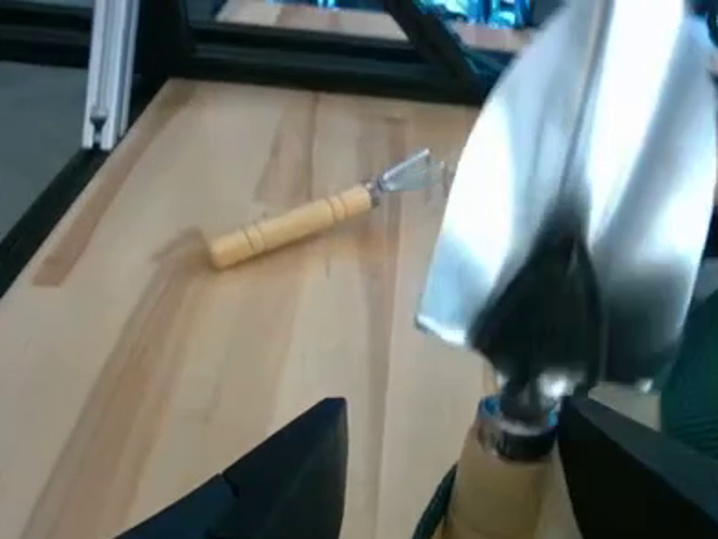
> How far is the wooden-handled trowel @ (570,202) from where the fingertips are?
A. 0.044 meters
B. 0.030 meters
A
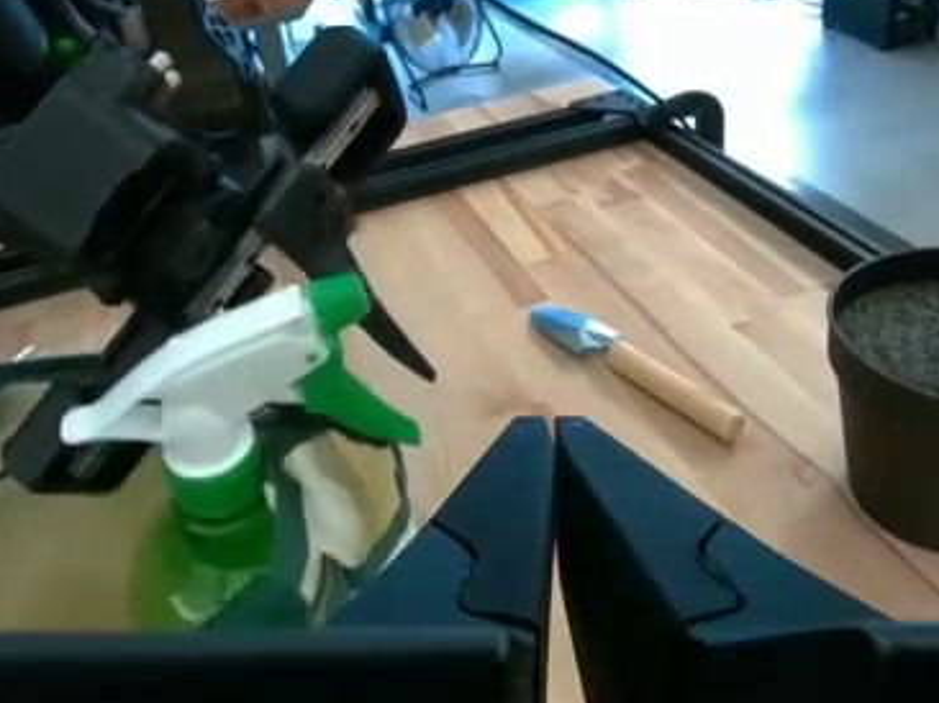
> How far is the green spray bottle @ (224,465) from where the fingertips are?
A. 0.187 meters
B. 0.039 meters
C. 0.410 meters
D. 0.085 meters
A
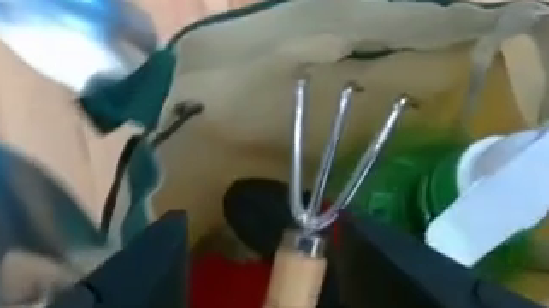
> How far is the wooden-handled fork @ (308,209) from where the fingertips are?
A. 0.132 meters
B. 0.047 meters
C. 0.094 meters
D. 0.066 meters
D
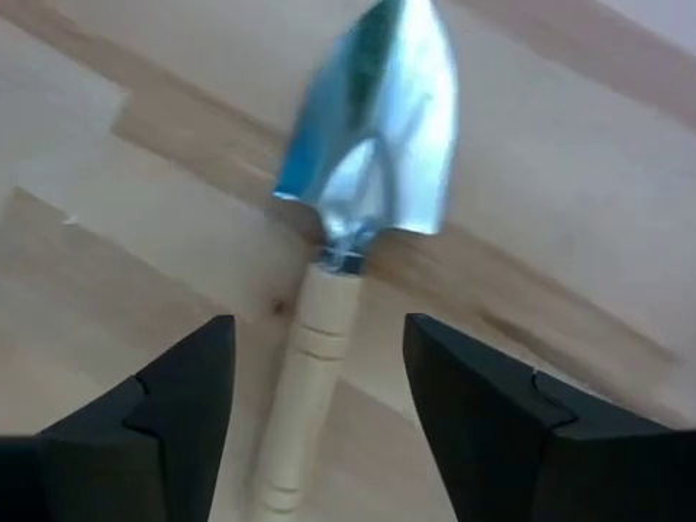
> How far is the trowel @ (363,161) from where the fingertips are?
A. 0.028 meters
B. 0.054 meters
B
